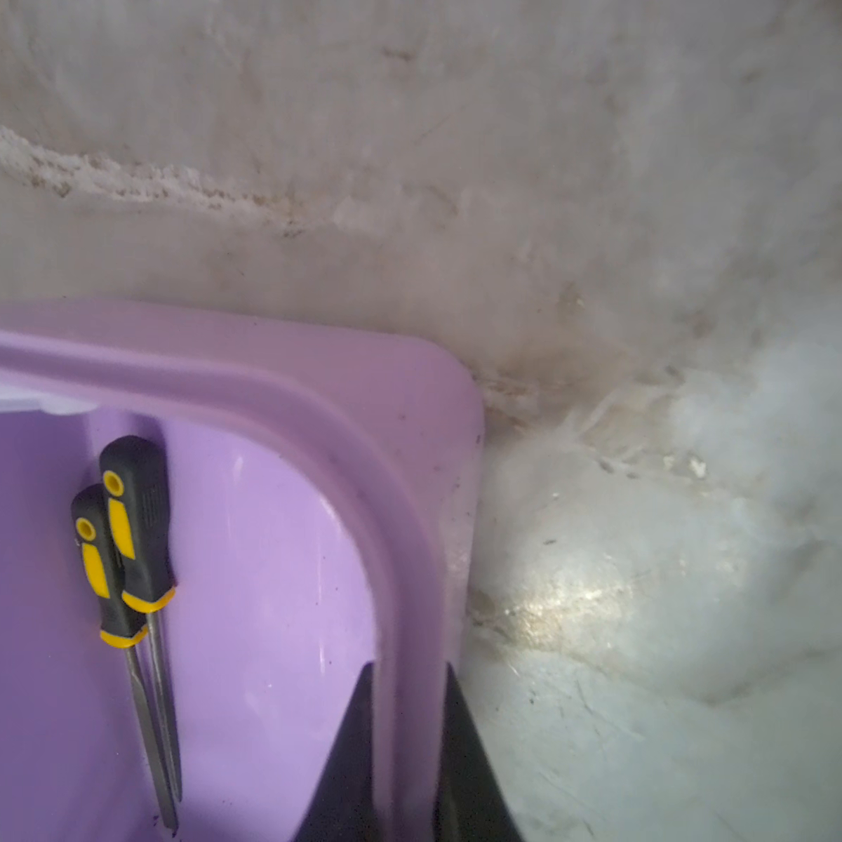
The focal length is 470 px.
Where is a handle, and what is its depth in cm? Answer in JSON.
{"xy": [132, 466], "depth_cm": 14.8}
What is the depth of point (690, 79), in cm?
9.1
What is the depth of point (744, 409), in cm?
10.4
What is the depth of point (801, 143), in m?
0.089
